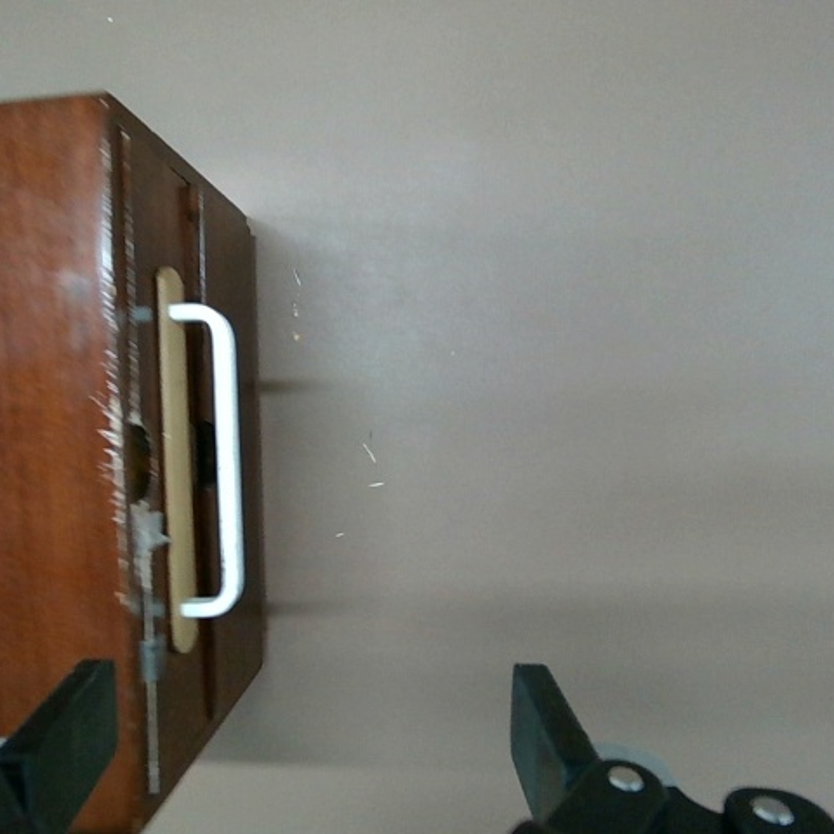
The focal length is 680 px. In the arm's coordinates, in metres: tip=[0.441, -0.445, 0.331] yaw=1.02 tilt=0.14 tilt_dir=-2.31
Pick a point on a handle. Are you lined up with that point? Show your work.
Handle: pixel (223, 346)
Where the gripper would land: (405, 479)
Gap right in the picture ≈ -0.081 m
Gap up in the picture ≈ 0.092 m
Picture right, in the arm's axes = (cos(yaw), sin(yaw)) = (cos(1.02), sin(1.02)) = (0.523, 0.852)
Picture up, in the arm's axes = (-sin(yaw), cos(yaw)) = (-0.852, 0.523)
Move = gap right * picture right + gap up * picture up = -0.081 * (0.523, 0.852) + 0.092 * (-0.852, 0.523) = (-0.121, -0.021) m
Goal = tip + move = (0.441, -0.445) + (-0.121, -0.021) = (0.320, -0.466) m
Distance to move = sqrt((-0.121)^2 + (-0.021)^2) = 0.123 m
Lined up (within 0.02 m)? 0.123 >= 0.02, so no
